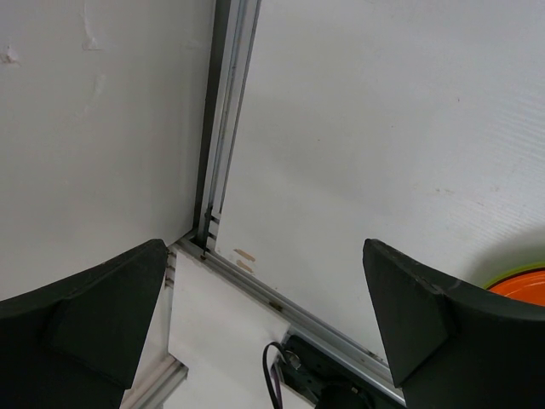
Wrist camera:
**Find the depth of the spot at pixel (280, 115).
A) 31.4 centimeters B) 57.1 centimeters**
A) 31.4 centimeters

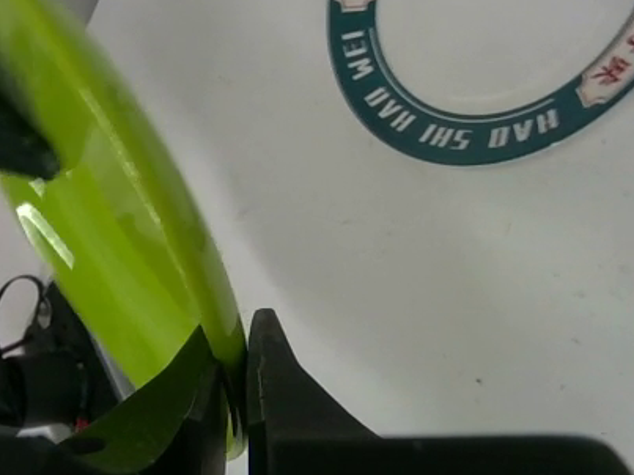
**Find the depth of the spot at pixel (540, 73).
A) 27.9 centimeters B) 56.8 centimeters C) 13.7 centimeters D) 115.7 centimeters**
A) 27.9 centimeters

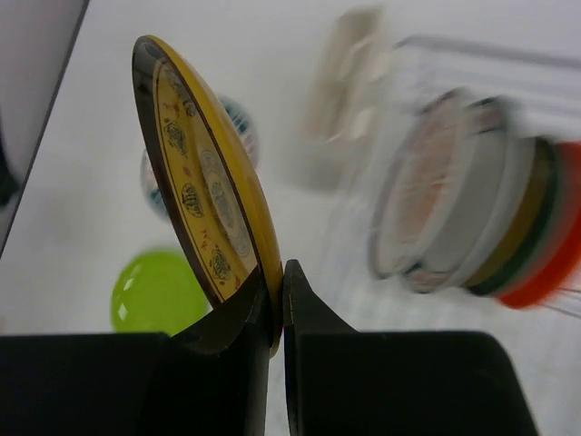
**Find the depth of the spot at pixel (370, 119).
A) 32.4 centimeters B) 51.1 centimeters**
A) 32.4 centimeters

